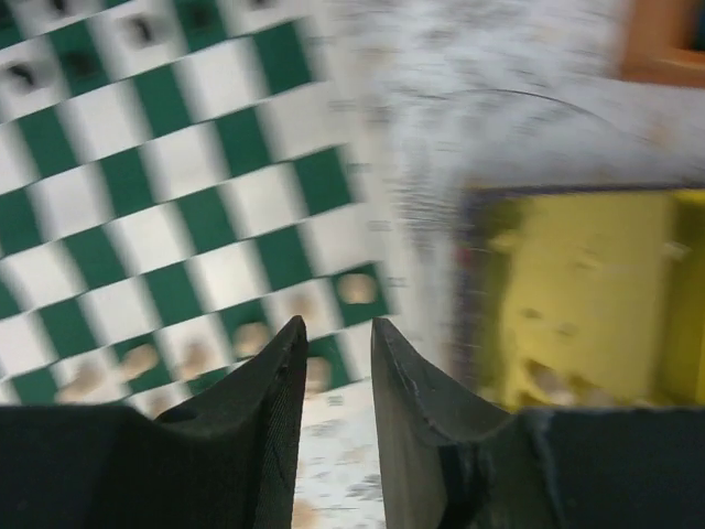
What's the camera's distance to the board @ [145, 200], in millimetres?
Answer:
285 mm
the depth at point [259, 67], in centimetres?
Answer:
27.3 cm
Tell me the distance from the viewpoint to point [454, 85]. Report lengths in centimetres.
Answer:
28.0 cm
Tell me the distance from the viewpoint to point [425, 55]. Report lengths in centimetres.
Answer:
27.6 cm
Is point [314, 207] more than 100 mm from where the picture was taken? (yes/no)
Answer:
yes
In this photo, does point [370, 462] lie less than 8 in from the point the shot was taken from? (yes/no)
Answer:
no
